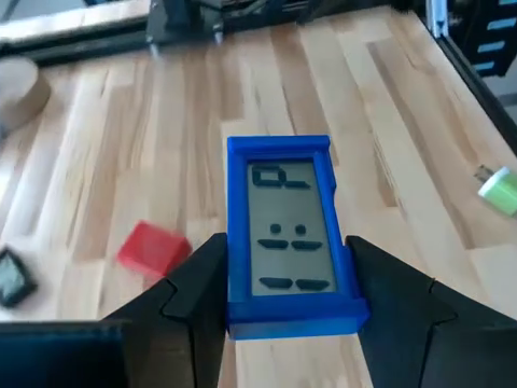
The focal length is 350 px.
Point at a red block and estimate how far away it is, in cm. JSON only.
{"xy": [156, 249], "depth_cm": 33.4}
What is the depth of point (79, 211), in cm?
40.7
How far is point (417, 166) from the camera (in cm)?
38.0
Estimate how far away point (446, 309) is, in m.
0.063
